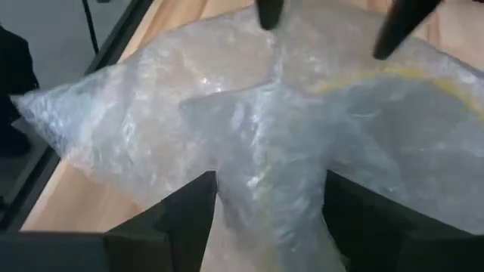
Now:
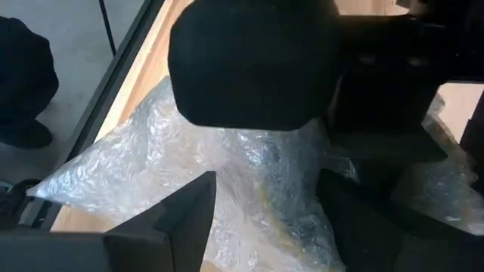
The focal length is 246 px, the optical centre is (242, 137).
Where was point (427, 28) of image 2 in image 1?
moved
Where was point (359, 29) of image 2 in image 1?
moved
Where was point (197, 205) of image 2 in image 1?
on the gripper
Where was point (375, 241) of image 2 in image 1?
on the gripper
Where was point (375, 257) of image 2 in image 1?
on the gripper
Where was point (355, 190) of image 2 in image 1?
on the gripper
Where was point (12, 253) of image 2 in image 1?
on the gripper
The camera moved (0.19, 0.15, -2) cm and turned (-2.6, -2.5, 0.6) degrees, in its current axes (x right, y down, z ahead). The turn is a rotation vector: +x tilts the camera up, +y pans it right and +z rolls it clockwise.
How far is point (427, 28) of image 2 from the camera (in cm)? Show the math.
In image 1: it moved, so can't triangulate
Estimated depth ≈ 7.0 cm
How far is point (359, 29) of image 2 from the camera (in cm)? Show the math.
In image 1: it moved, so can't triangulate
Estimated depth ≈ 7.2 cm
